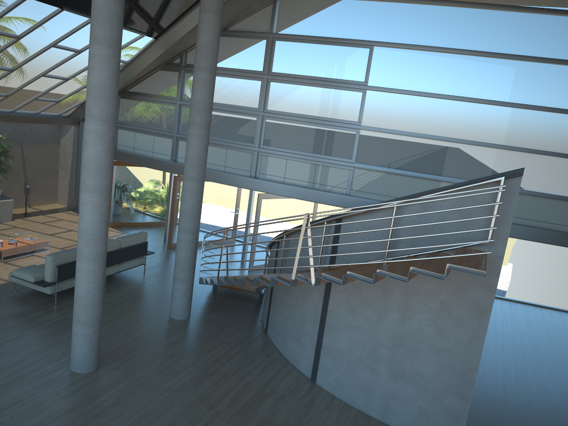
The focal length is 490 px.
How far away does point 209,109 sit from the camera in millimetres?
8311

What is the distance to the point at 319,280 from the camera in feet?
18.5

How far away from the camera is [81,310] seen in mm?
6642

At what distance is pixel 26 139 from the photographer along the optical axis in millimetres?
14970

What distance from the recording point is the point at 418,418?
20.9ft

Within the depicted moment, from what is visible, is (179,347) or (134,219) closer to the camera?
(179,347)

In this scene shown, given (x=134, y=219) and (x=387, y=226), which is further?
(x=134, y=219)

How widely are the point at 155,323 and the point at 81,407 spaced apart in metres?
2.63

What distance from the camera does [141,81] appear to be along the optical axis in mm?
13795

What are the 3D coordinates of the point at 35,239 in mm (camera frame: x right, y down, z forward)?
(-5681, 616, 11258)

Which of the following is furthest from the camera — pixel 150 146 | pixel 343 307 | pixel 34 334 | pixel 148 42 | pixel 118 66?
pixel 150 146

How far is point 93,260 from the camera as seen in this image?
21.4 ft

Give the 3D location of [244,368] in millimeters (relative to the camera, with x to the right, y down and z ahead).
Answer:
(-600, 2388, 7550)

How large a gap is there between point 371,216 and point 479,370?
406 cm

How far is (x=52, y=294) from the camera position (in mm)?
8805

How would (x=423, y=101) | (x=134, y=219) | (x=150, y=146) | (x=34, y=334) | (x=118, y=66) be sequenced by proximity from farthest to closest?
(x=134, y=219), (x=150, y=146), (x=423, y=101), (x=34, y=334), (x=118, y=66)

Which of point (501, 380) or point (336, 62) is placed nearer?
point (501, 380)

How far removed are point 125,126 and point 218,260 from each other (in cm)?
495

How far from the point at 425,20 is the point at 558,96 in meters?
3.20

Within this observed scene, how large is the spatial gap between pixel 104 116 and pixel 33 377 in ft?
11.8

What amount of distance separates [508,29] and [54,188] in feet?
46.1

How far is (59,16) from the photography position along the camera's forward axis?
9232 millimetres

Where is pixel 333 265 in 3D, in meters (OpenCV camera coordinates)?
(0.54, 0.58, 5.42)
